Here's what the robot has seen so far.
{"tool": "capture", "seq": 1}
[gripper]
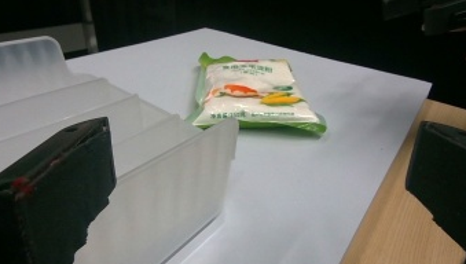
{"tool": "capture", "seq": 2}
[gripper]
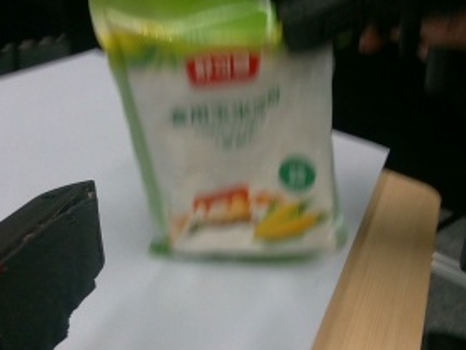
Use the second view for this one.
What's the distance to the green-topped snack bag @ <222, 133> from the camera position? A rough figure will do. Around 23 cm.
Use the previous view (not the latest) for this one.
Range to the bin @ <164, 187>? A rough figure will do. Its depth is about 15 cm.
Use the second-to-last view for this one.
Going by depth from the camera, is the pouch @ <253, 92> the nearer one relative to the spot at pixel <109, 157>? no
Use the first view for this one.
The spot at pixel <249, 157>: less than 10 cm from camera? no
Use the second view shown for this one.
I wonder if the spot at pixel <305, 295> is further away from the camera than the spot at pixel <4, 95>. no
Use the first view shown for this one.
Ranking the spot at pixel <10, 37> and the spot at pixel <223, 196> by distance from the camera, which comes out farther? I think the spot at pixel <10, 37>.
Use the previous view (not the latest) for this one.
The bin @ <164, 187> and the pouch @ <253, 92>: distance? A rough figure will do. About 22 cm, straight-line.
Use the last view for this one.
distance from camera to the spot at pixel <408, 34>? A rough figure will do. I'd estimate 19 cm.
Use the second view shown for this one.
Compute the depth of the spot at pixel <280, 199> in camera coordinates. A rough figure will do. Roughly 26 cm from the viewpoint.
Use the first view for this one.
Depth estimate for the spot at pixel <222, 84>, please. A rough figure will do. Maybe 36 cm.
